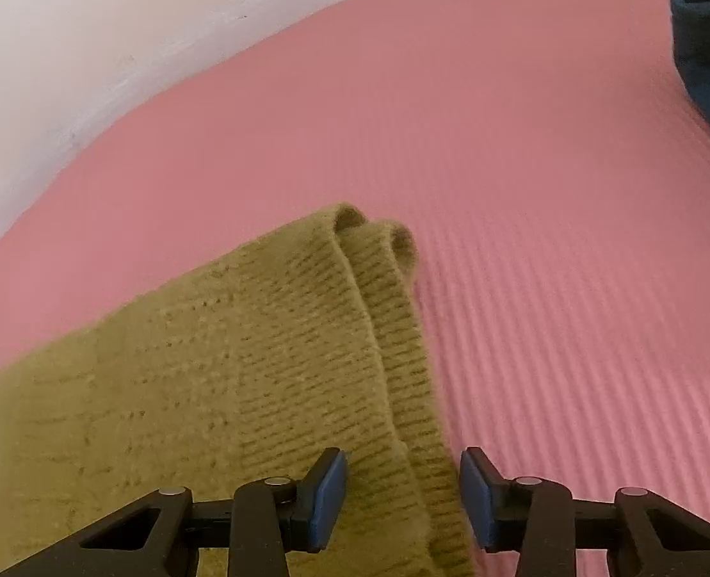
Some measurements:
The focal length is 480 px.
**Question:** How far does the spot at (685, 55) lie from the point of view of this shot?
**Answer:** About 19.9 centimeters.

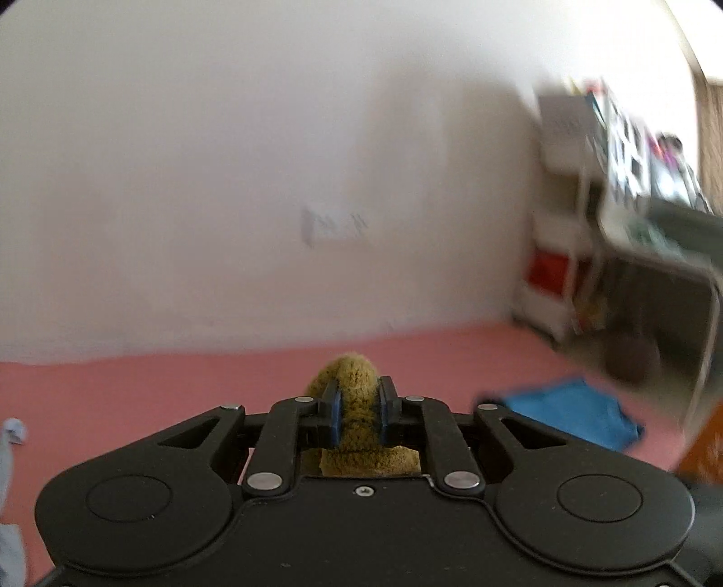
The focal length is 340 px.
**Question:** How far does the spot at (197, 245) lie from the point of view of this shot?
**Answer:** About 65.9 centimeters.

